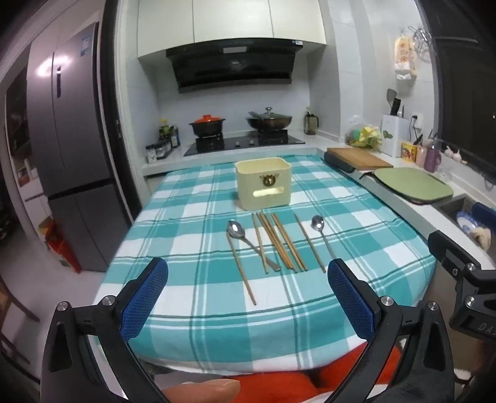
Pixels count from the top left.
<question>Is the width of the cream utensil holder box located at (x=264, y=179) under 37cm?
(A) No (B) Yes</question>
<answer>B</answer>
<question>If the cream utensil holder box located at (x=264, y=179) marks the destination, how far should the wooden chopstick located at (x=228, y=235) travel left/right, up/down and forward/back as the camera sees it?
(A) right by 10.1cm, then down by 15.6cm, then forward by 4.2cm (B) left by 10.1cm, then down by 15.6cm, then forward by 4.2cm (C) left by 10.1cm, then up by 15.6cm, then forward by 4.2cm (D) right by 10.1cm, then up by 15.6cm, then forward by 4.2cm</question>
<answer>D</answer>
